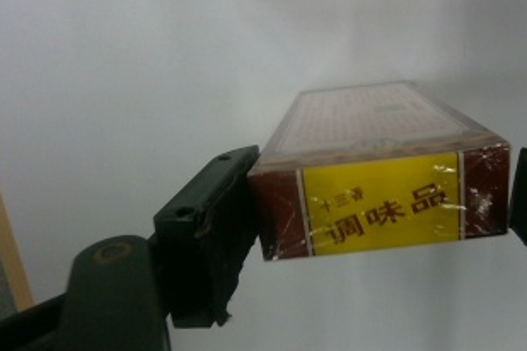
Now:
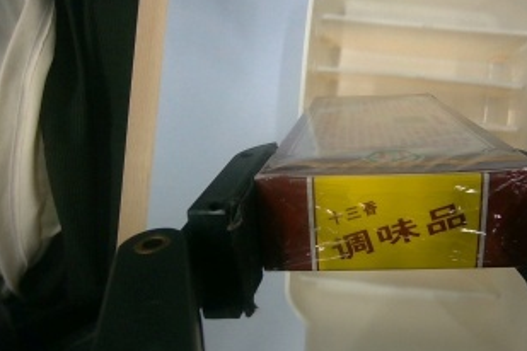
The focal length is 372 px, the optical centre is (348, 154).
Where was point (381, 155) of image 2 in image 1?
moved
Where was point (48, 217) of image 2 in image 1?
out of view
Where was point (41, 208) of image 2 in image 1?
out of view
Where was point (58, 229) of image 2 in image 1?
out of view
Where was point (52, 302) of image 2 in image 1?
out of view
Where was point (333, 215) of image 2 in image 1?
moved
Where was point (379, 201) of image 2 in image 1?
moved
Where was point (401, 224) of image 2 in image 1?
moved
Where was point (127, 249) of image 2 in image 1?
on the gripper
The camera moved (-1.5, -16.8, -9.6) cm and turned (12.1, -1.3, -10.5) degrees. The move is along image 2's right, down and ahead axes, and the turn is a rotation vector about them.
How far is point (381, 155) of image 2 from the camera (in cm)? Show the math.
Same point in image 1: it moved, so can't triangulate
Depth ≈ 8.7 cm
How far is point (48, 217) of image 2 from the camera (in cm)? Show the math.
Same point in image 1: out of view, so can't triangulate
Depth ≈ 31.8 cm
